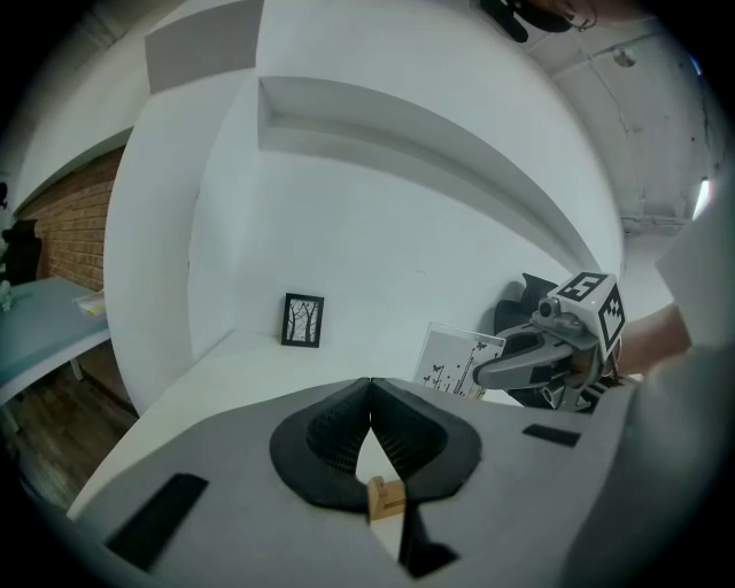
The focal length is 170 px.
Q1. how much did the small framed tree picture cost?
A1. can't tell, the photo doesn't show what it cost.

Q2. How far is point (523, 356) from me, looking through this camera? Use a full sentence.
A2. From the viewpoint of this photo, point (523, 356) is 131 mm away.

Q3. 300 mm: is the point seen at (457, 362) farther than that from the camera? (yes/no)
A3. No.

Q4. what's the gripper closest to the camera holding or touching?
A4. a small light brown piece, maybe wooden

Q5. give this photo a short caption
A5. grippers at a white table by a wall

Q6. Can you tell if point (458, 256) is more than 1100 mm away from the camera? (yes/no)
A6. No.

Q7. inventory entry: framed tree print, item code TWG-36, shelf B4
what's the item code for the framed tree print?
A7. the item code is TWG-36.

